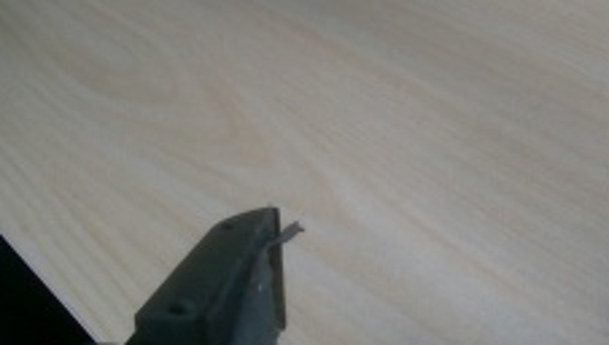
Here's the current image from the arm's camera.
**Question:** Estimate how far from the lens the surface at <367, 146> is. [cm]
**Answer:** 16.5 centimeters

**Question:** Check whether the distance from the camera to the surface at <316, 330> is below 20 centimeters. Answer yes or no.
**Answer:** yes

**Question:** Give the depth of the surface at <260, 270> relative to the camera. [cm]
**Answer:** 9.2 centimeters

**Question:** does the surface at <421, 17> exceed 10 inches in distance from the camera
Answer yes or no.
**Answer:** no

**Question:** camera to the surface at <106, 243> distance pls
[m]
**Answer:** 0.170 meters

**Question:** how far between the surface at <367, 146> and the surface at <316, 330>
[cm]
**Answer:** 5.5 centimeters

